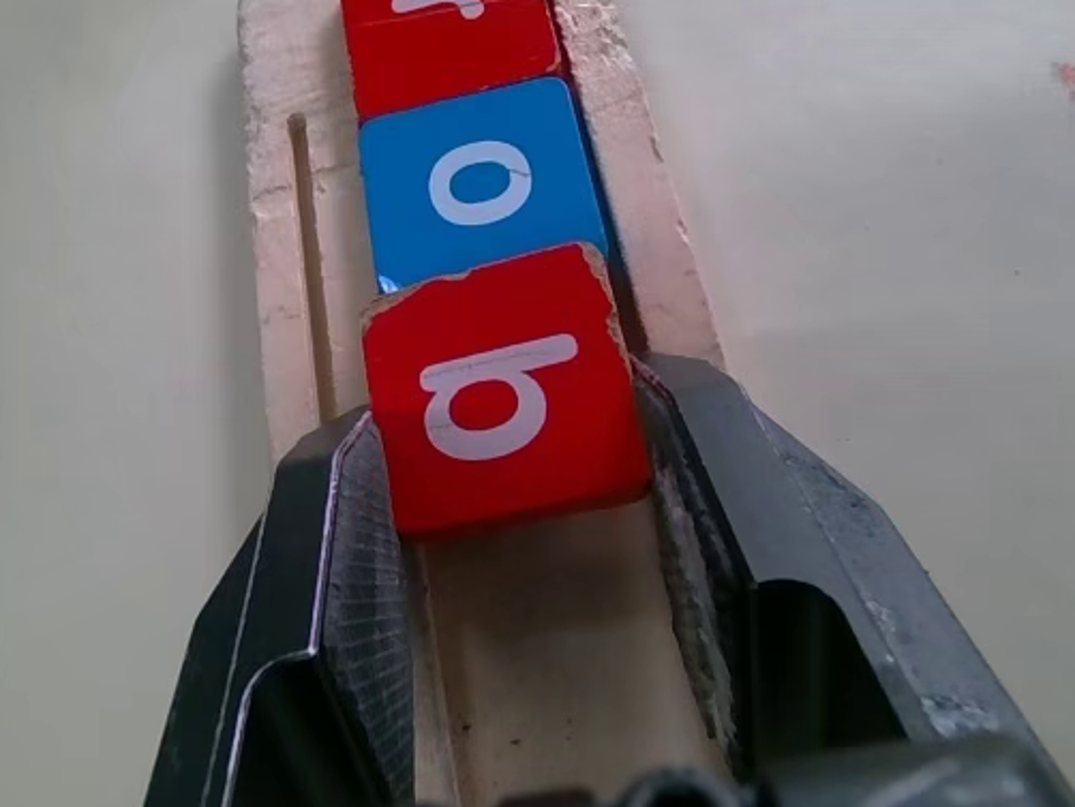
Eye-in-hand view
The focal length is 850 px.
| the red letter block at (495, 364) breadth (centimeters) | 3 |
